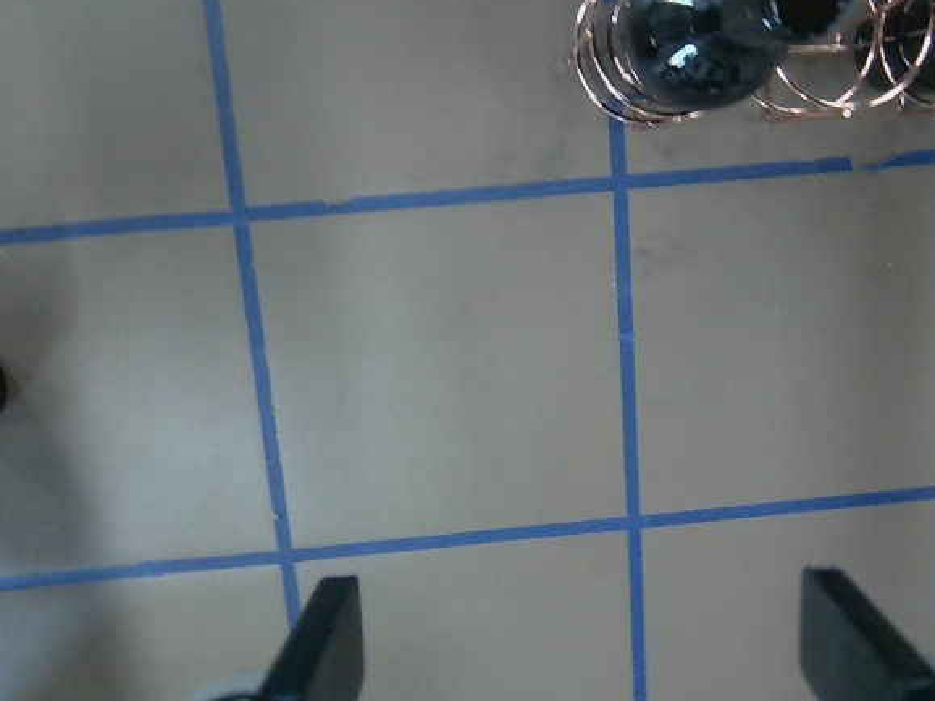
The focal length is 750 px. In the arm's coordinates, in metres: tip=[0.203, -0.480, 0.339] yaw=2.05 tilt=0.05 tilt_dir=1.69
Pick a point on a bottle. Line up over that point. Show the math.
Bottle: pixel (708, 20)
Spot straight below the gripper: (516, 335)
Error right in the image ~ 0.070 m
Error up in the image ~ 0.153 m
Image right, in the arm's axes = (cos(yaw), sin(yaw)) = (cos(2.05), sin(2.05)) = (-0.461, 0.887)
Image up, in the arm's axes = (-sin(yaw), cos(yaw)) = (-0.887, -0.461)
Move = error right * image right + error up * image up = 0.070 * (-0.461, 0.887) + 0.153 * (-0.887, -0.461) = (-0.168, -0.008) m
Goal = tip + move = (0.203, -0.480) + (-0.168, -0.008) = (0.035, -0.488) m
Distance to move = sqrt((-0.168)**2 + (-0.008)**2) = 0.168 m
Already lined up (within 0.02 m)? 0.168 >= 0.02, so no
